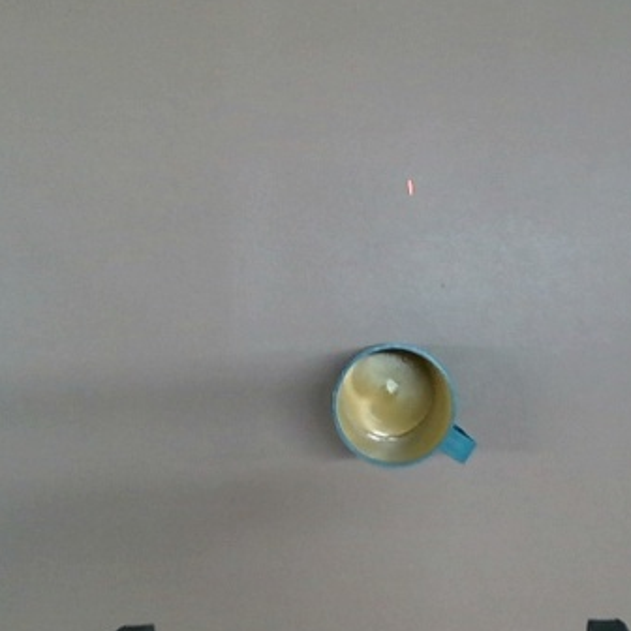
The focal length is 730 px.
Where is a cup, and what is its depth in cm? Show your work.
Location: (393, 391)
Opposite edges: (332, 409), (454, 401)
Span in the image = sqrt((454 - 332)^2 + (409 - 401)^2) = 122 px
Actual span ≈ 9.3 cm
Depth = focal length * actual span / span in the image = 730 * 9.3 / 122 = 55.6 cm
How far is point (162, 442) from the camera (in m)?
0.561
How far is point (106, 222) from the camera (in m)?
0.546
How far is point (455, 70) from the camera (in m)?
0.557
